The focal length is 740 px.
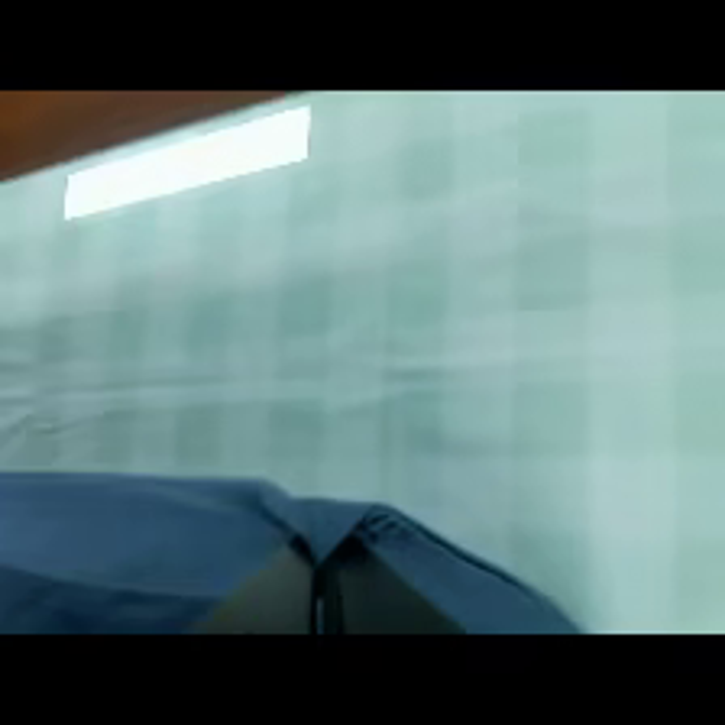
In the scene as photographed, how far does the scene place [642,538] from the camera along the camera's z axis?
0.356 meters

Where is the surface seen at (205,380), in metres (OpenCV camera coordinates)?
(-0.076, -0.016, 0.513)

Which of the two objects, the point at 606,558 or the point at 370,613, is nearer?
the point at 370,613

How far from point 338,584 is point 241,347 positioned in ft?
1.170

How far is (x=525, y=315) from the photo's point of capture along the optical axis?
414 millimetres

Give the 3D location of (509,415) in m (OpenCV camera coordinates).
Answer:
(0.105, 0.007, 0.401)

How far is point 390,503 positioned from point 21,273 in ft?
1.299

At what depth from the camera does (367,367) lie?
1.489 ft

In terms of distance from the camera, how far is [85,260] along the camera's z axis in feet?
1.952

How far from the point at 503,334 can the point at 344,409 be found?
0.342ft

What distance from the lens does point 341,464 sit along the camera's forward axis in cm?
44.6

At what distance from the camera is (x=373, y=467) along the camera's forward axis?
0.435 m

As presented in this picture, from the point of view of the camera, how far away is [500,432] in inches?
15.83

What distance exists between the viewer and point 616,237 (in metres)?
0.397

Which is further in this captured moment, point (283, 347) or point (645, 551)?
point (283, 347)

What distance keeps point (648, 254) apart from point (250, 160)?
0.278 meters

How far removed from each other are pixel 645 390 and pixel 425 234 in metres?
0.162

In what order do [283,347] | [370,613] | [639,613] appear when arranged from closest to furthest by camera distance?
[370,613], [639,613], [283,347]

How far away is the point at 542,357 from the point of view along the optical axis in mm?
400

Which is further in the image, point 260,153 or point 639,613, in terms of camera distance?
point 260,153

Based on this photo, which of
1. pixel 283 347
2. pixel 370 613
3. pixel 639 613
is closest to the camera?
pixel 370 613

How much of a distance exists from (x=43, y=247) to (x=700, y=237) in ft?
1.618

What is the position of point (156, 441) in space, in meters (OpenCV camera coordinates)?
(-0.111, 0.028, 0.524)
